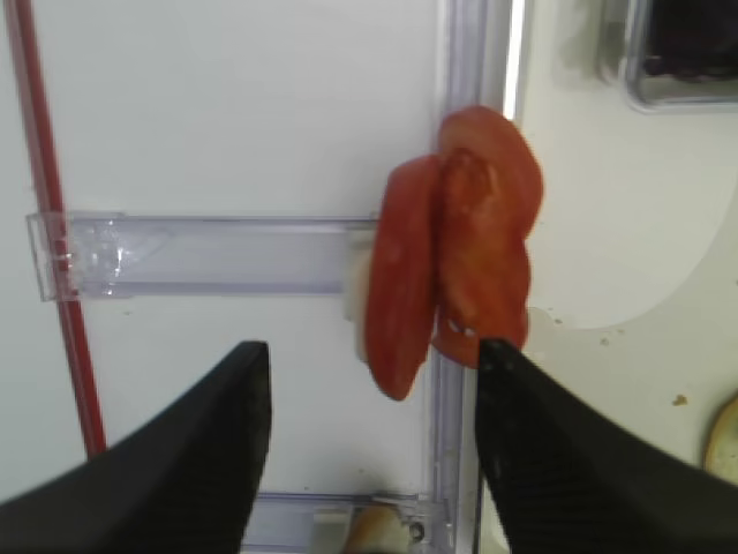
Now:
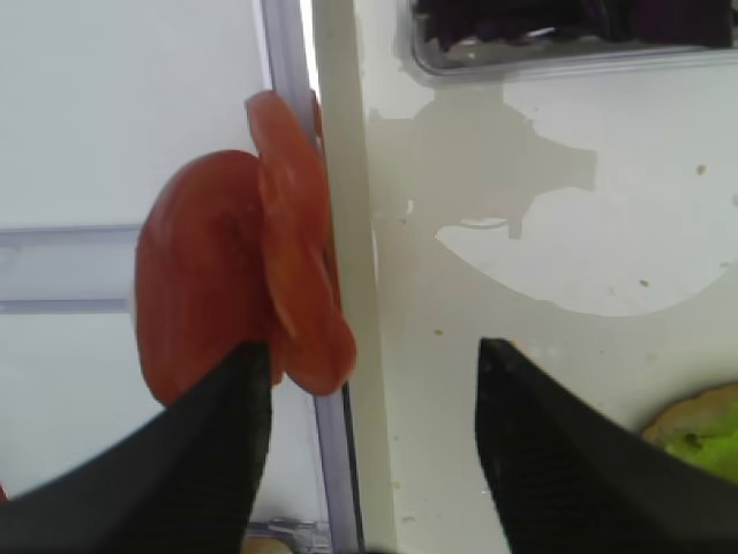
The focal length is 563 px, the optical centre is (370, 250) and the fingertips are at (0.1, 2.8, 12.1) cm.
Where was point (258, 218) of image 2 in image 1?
[439, 215]
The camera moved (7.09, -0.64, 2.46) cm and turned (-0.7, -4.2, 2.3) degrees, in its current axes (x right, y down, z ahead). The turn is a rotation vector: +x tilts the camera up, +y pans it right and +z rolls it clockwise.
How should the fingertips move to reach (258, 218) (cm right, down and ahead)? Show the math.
In image 1: (439, 215)
Lens distortion: small
Corrected for the turn = (439, 215) rotated by (0.7, 4.2, -2.3) degrees = (480, 204)
Parallax in x = 480 − 258 = 222 px
Pixels from centre = 480 − 370 = 110 px
Depth = (focal length × move right − pixels from centre × move ahead) ÷ parallax = (563 × 7.09 − 110 × 2.46) ÷ 222 = (3991.67 − 270.6) ÷ 222 = 3721.07 ÷ 222 = 16.8 cm
Right of the camera = (x − centre x) × depth ÷ focal length = (258 − 370) × 16.8 ÷ 563 = -3.3 cm
Down from the camera = (y − centre y) × depth ÷ focal length = (218 − 250) × 16.8 ÷ 563 = -1.0 cm
From the fingertips = (right, down, depth) − fingertips = (-3.3, -1.0, 16.8) − (0.1, 2.8, 12.1) = (-3.4, -3.8, 4.7) cm
Between the fingers? no
